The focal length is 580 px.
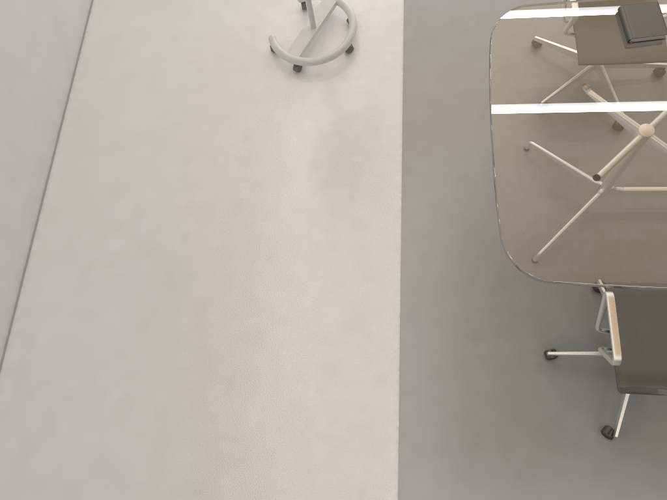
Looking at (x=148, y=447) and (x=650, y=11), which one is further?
(x=148, y=447)

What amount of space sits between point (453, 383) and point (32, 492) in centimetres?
211

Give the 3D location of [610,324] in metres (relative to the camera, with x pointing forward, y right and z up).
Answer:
(2.16, 1.03, -0.28)

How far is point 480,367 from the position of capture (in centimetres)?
278

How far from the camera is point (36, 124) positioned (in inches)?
132

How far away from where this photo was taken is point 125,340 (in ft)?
9.95

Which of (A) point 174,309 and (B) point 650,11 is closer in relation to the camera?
(B) point 650,11

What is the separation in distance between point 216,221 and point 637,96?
7.01ft

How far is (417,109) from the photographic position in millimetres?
3327

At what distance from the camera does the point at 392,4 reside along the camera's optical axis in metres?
3.62

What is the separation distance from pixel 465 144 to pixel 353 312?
113 centimetres

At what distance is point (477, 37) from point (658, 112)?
1.39 m

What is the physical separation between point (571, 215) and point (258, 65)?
2171mm

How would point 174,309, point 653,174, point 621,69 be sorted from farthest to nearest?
1. point 174,309
2. point 621,69
3. point 653,174

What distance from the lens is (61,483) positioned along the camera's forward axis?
2.81 m

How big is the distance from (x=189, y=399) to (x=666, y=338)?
7.12ft

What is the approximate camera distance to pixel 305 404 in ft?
9.23

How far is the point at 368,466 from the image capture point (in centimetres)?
268

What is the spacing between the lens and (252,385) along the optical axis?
2.87 meters

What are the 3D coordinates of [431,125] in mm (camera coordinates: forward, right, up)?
(3275, 556, 704)

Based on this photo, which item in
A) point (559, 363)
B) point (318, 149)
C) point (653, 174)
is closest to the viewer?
point (653, 174)

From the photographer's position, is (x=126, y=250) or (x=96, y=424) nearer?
(x=96, y=424)

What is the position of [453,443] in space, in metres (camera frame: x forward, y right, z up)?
(2.67, 0.55, -0.89)
